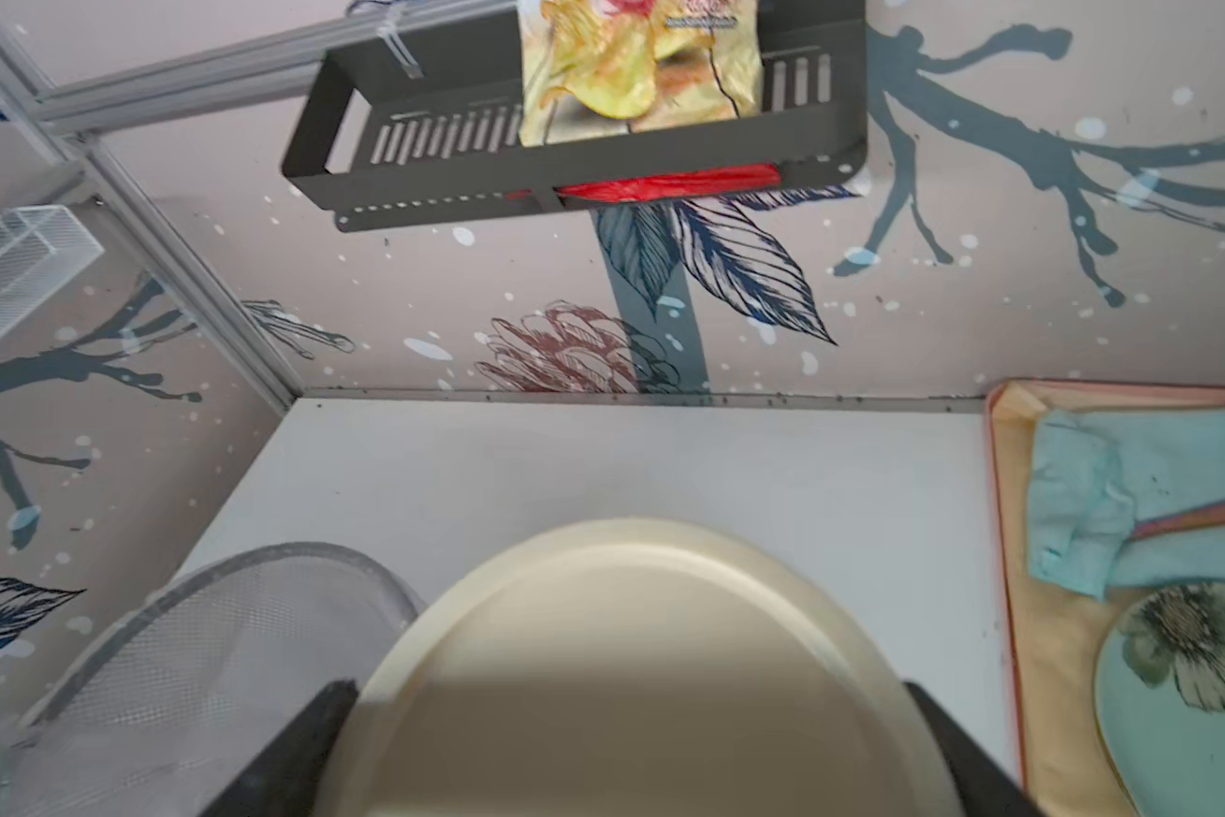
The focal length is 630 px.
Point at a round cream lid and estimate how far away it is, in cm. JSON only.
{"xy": [605, 663], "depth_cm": 8.9}
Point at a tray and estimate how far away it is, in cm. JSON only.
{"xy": [442, 164], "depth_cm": 40.5}
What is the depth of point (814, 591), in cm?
8.7
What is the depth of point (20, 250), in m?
0.615
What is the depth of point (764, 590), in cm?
8.7
